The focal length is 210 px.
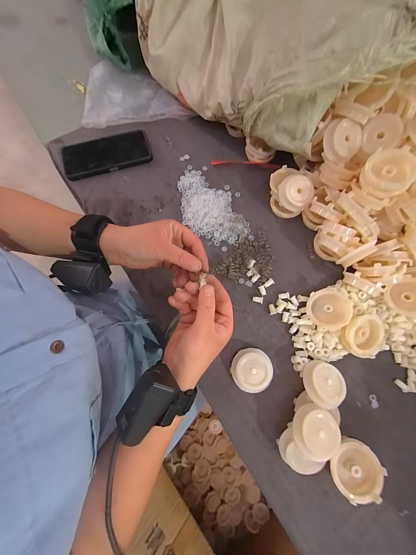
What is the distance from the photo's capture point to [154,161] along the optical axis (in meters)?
0.426

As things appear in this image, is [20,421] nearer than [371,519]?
Yes

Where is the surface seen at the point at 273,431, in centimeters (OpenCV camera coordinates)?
(9.1, 21.2, 29.5)

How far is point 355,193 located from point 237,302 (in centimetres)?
23.0

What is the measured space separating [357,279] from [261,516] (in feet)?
3.187

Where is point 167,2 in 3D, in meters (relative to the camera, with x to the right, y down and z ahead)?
(-0.069, -0.472, 0.371)

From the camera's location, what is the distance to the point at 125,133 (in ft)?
1.433

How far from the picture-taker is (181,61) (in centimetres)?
39.3

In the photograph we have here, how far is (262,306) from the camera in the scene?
0.344 m

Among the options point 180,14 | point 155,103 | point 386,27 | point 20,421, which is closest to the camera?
point 20,421

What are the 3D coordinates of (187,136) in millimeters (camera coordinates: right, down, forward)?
(-41, -288, 441)

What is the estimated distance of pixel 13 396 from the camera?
0.168 m

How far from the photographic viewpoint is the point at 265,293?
1.127 feet

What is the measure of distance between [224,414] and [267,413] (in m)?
0.061

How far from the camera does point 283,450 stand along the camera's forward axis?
271 millimetres

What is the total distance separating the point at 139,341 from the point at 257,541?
3.092 feet

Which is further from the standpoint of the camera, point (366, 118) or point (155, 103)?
point (155, 103)

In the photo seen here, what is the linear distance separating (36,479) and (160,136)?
51.5 cm

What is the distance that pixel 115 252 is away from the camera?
10.12 inches

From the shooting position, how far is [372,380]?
312 millimetres

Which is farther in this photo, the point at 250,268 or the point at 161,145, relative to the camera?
the point at 161,145

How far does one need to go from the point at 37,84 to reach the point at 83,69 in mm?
139

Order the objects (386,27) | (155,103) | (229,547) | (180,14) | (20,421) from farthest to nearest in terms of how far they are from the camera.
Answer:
(229,547)
(155,103)
(180,14)
(386,27)
(20,421)
